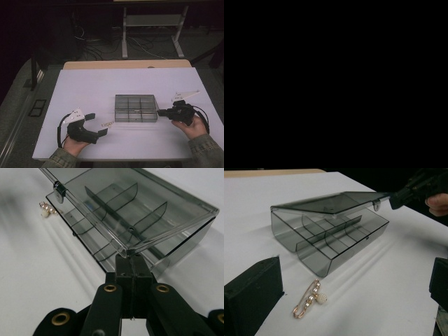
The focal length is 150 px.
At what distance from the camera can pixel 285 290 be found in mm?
190

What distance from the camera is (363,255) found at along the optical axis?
277 mm

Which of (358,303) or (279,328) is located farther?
(358,303)

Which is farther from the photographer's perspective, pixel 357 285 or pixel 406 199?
pixel 406 199

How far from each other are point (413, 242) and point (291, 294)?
30.4cm

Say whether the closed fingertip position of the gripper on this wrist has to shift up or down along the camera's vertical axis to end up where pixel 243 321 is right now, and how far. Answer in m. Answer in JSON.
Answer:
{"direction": "down", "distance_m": 0.020}

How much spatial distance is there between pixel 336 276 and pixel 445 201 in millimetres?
244

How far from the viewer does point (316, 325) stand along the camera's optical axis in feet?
0.55

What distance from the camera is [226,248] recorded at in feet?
0.71

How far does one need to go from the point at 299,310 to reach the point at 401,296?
0.15 m

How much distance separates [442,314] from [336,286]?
160 mm

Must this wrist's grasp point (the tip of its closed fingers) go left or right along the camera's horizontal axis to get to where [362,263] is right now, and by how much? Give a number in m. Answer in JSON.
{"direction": "right", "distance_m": 0.031}

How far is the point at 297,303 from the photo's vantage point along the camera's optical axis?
181mm

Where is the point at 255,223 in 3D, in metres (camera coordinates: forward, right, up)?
(0.269, -0.139, 0.049)

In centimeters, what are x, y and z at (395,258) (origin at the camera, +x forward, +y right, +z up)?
(29.3, 11.7, -1.3)

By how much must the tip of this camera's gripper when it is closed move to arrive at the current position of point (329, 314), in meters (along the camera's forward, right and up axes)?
(0.068, -0.022, -0.066)

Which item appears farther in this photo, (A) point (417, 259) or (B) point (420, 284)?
(A) point (417, 259)

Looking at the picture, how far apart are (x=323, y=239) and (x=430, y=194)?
208mm

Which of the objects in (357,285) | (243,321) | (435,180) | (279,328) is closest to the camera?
(243,321)

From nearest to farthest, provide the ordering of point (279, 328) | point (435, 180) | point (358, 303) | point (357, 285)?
point (279, 328) < point (358, 303) < point (357, 285) < point (435, 180)

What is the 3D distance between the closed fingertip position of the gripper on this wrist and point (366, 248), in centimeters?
18.7

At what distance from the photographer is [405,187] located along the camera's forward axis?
281mm

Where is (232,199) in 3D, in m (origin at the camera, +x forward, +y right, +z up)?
(0.308, -0.204, 0.105)

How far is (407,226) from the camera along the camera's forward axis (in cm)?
41.4

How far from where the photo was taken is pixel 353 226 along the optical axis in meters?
0.33

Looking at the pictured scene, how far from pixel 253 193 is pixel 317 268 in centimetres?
25.5

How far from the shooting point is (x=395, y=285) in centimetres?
24.1
